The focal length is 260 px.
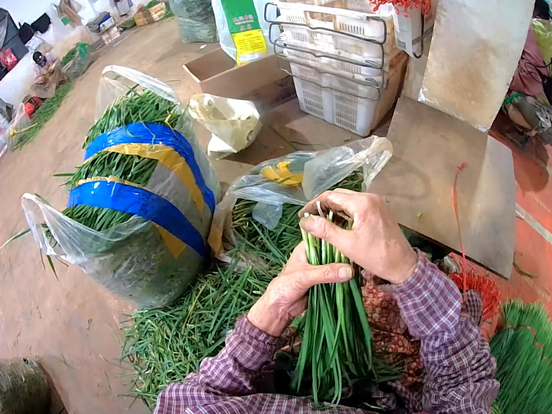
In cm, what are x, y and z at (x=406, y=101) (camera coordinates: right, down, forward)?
(40.2, -32.6, 66.7)

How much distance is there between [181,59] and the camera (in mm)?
1907

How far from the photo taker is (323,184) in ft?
1.820

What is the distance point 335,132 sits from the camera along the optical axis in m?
1.181

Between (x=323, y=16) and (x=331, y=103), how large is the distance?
49.7cm

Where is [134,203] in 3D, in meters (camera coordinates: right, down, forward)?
(-0.291, -0.009, 0.474)

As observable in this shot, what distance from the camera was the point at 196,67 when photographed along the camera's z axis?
1122 mm

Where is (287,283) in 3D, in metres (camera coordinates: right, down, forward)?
(0.014, 0.087, 0.284)

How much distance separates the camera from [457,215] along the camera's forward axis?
0.488 meters

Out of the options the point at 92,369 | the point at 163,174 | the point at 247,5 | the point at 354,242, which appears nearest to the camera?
the point at 354,242

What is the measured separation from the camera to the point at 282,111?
124.7cm

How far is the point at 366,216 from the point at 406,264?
0.063 meters

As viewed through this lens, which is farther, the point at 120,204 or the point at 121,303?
the point at 121,303

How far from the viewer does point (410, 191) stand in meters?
0.529

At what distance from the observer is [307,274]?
0.272 metres

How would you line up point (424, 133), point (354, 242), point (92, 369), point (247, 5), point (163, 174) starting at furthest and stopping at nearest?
1. point (247, 5)
2. point (92, 369)
3. point (424, 133)
4. point (163, 174)
5. point (354, 242)

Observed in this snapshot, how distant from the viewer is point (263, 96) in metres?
1.147

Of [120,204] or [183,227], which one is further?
[183,227]

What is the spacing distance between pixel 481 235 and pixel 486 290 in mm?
388

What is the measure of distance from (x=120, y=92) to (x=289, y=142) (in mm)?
765

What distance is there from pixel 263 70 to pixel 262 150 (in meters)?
0.376

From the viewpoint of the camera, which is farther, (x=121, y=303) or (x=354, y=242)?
(x=121, y=303)

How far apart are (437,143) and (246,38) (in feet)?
3.294
